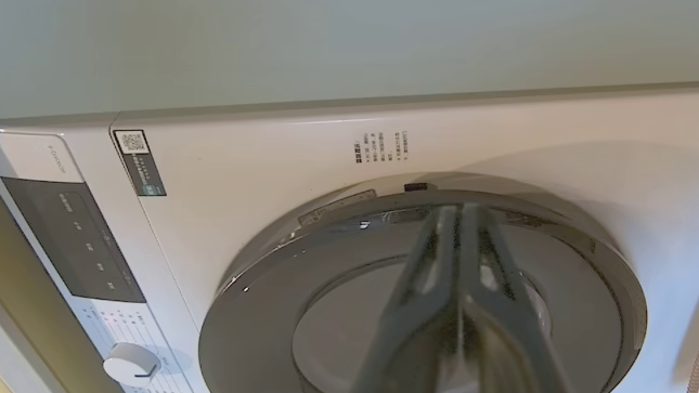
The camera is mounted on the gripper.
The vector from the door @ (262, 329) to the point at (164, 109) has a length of 25 cm.
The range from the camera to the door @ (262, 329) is 57 cm.
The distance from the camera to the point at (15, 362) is 59 cm.
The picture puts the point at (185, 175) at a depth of 47 cm.
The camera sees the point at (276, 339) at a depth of 60 cm.
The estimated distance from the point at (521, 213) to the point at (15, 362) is 51 cm.
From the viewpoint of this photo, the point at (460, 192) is 46 cm away.
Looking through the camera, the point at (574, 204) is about 48 cm away.
